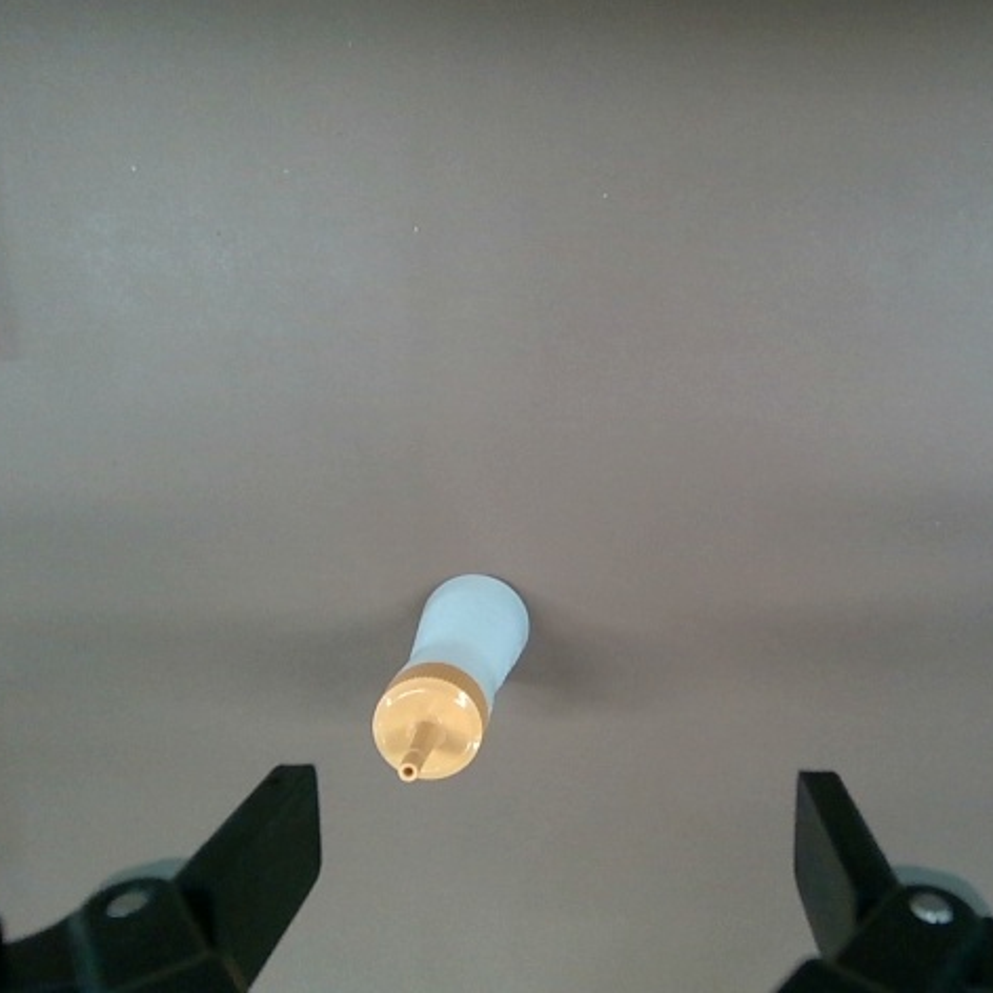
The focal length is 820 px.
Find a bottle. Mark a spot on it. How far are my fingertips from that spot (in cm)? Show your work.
Where the fingertips would meet: pixel (564, 788), depth ≈ 16.4 cm
Bottle: pixel (432, 714), depth ≈ 38.2 cm
Forward = object depth - fingertip depth = 38.2 - 16.4 = 21.8 cm
Right of the fingertips ≈ -7.6 cm
Down from the fingertips ≈ 4.5 cm
Straight-line distance = √(forward² + right² + down²) = √(21.8² + (-7.6)² + 4.5²) = 23.5 cm
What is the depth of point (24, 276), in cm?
50.1
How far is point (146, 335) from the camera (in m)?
0.508
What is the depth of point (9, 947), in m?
0.104
